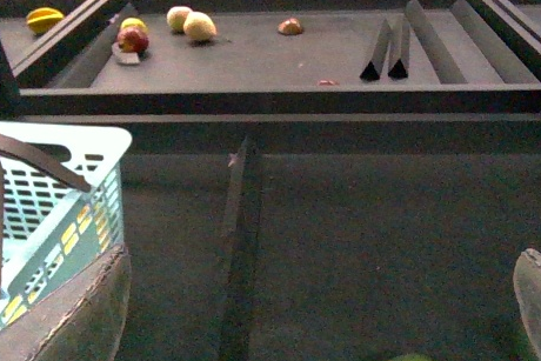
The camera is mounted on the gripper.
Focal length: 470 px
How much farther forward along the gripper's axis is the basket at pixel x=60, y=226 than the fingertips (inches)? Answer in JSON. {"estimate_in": 10.8}
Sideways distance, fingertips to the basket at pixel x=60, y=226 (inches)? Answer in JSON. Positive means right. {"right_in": -8.7}
